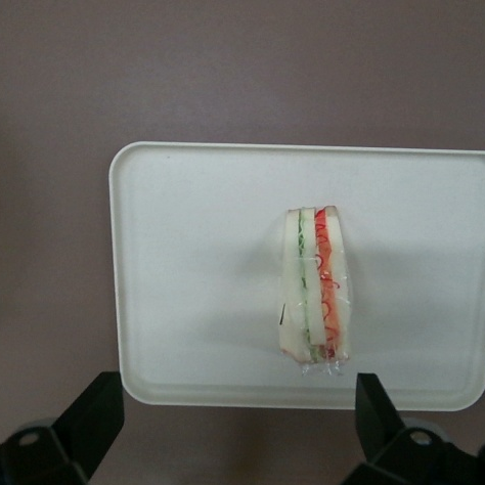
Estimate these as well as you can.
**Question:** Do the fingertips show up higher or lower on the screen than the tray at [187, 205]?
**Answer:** lower

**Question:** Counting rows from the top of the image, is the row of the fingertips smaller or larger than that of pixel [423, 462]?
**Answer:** smaller

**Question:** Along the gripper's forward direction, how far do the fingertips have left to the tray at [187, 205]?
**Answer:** 23.2 cm

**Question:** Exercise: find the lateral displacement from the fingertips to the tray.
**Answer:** left by 6.7 cm

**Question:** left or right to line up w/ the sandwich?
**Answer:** right

